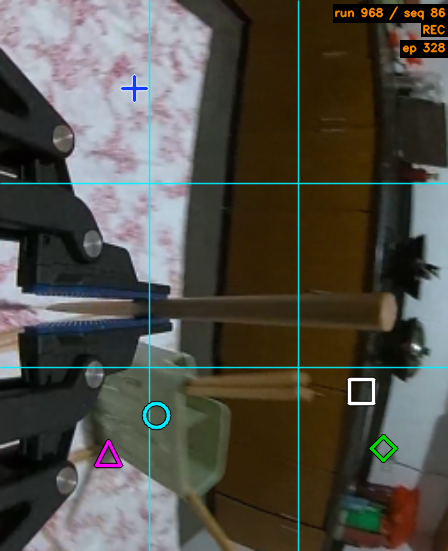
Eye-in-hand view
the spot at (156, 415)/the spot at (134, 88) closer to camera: The spot at (156, 415).
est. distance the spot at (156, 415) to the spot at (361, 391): 1.3 metres.
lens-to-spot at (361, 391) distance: 1.3 metres.
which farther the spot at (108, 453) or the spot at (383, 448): The spot at (383, 448).
